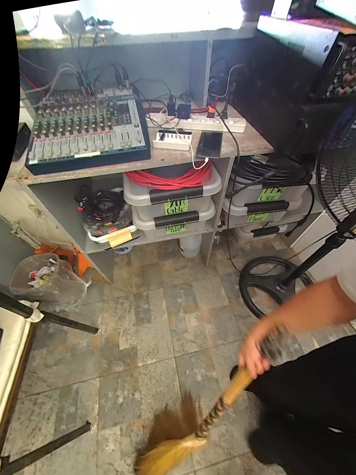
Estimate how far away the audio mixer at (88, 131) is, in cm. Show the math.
Edge pixels: (26, 154), (149, 136)
Actual size ~ 43.0 cm
Size in pixels = sqrt((149 - 26)**2 + (154 - 136)**2) = 124 px
Focal length ~ 170 px
Depth = focal length * actual size / size in pixels = 170 * 43.0 / 124 = 59.0 cm
